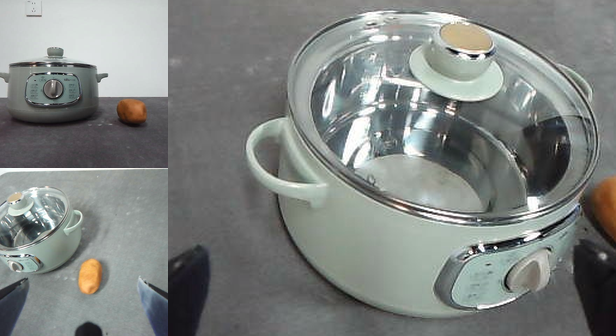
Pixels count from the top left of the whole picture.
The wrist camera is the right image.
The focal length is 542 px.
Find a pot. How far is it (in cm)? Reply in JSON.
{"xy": [396, 235], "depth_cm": 34.5}
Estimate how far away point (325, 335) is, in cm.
41.1
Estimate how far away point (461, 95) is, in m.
0.37
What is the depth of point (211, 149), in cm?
52.4
